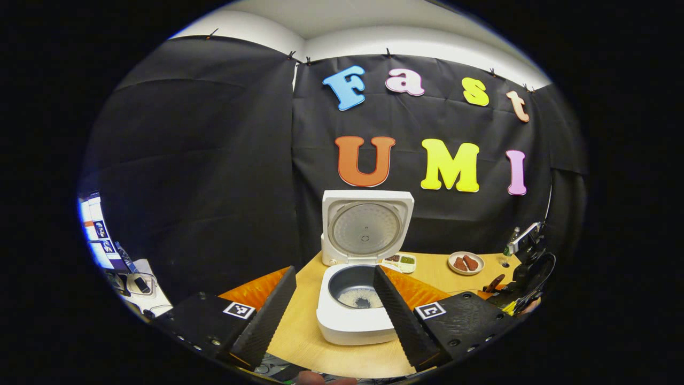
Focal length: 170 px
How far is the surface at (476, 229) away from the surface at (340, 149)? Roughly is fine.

92 cm

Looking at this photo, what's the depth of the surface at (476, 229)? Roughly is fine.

71 cm

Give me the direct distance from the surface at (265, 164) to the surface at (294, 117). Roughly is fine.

38 cm

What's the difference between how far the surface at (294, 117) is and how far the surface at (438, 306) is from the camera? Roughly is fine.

82 cm

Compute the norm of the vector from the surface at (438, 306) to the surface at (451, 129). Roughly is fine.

94 cm

